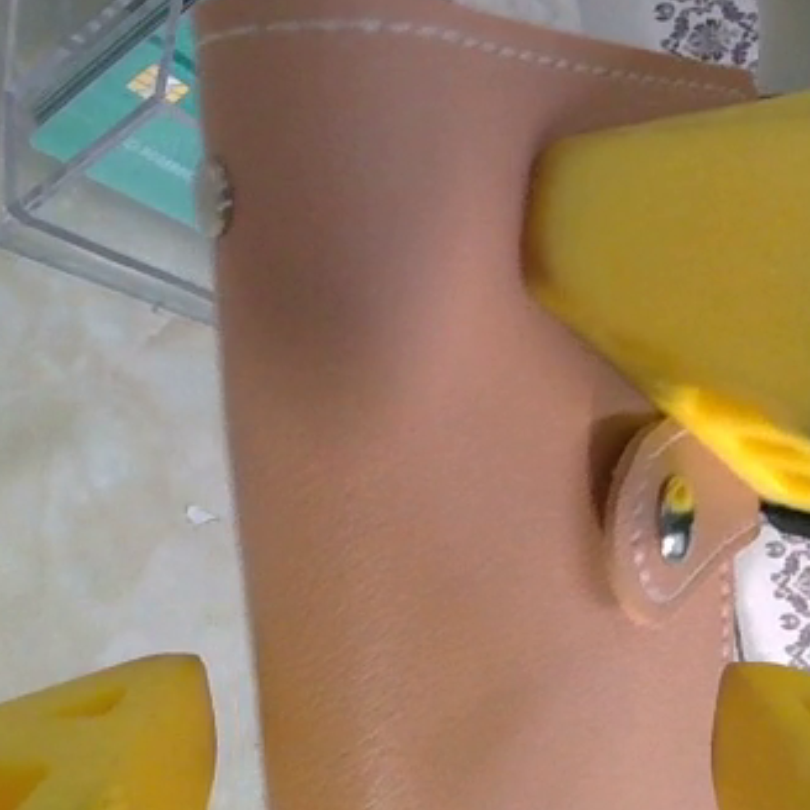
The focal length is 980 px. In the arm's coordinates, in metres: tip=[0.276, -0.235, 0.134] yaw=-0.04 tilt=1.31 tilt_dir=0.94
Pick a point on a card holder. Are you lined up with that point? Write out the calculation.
Card holder: at (423, 492)
Spot straight below the gripper: (463, 708)
Offset right in the picture ≈ -0.017 m
Offset up in the picture ≈ 0.015 m
Picture right, in the arm's axes = (cos(yaw), sin(yaw)) = (cos(-0.04), sin(-0.04)) = (0.999, -0.040)
Picture up, in the arm's axes = (-sin(yaw), cos(yaw)) = (0.040, 0.999)
Move = offset right × picture right + offset up × picture up = -0.017 × (0.999, -0.040) + 0.015 × (0.040, 0.999) = (-0.016, 0.016) m
Goal = tip + move = (0.276, -0.235) + (-0.016, 0.016) = (0.260, -0.219) m
Length of the move = √((-0.016)² + 0.016²) = 0.023 m
Lined up (within 0.02 m)? 0.023 ≥ 0.02, so no
